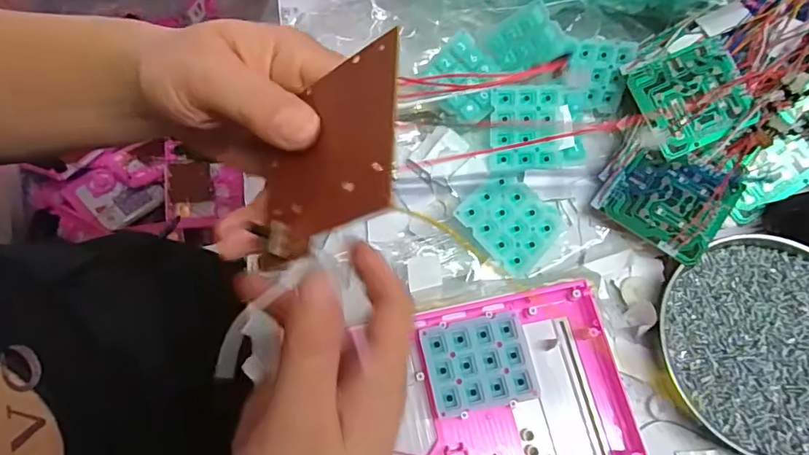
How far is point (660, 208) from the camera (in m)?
0.34
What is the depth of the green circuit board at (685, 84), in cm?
35.4
